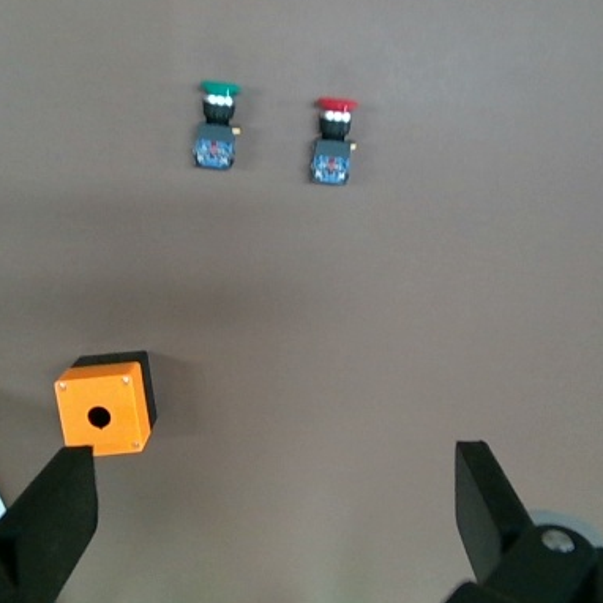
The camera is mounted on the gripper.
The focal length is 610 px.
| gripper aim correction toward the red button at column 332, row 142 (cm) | right: 3.0 and up: 9.4 |
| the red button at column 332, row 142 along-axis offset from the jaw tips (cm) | 41.5 |
